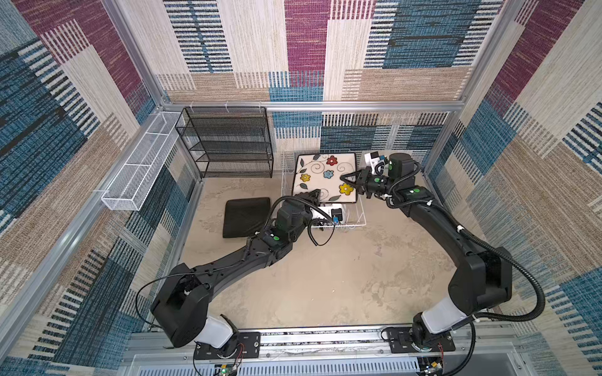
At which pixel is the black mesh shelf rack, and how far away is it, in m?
(227, 142), 1.117 m
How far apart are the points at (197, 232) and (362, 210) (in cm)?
69.9
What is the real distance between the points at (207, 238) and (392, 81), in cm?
97.7
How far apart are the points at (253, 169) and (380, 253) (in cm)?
73.8
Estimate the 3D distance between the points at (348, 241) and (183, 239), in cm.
69.9
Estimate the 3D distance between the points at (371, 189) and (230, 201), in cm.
67.7
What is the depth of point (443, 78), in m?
0.90
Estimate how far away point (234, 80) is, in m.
0.89
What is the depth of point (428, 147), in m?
1.16
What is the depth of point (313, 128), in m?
1.08
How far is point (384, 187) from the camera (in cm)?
70.0
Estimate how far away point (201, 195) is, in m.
1.15
